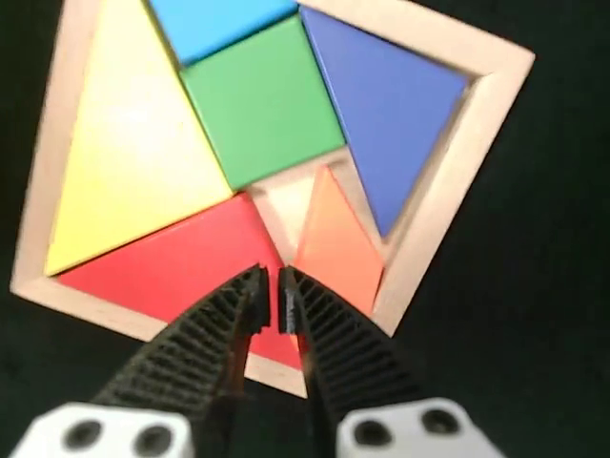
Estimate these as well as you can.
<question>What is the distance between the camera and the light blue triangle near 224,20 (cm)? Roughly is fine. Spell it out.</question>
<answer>Twelve centimetres.</answer>
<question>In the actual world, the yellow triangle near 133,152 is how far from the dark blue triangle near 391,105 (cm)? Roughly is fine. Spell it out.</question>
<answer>Seven centimetres.</answer>
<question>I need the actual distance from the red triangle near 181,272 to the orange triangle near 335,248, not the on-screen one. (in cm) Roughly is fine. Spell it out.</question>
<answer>Five centimetres.</answer>
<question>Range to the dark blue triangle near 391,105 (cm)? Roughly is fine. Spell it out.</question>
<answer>Twelve centimetres.</answer>
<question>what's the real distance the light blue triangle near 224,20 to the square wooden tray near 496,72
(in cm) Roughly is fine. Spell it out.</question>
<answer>Seven centimetres.</answer>
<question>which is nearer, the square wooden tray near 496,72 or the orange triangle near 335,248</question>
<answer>The square wooden tray.</answer>
